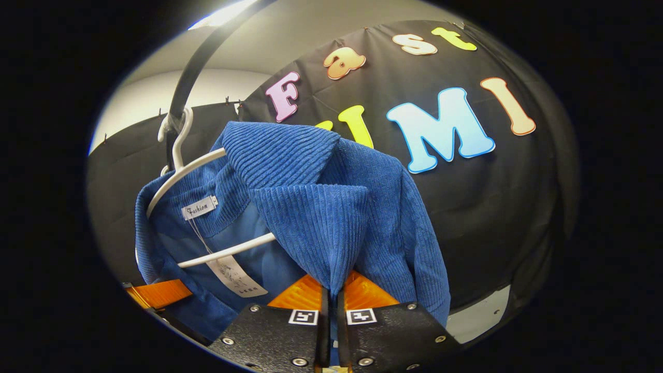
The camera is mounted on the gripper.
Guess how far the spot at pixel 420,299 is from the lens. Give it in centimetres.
Close to 10.9 centimetres.
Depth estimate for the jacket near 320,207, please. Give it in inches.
About 3.9 inches.
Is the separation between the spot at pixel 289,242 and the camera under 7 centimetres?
no
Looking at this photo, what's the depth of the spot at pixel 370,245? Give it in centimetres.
The depth is 12.7 centimetres.
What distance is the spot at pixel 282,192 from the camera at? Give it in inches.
Roughly 3.8 inches.
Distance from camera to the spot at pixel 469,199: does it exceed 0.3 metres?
yes
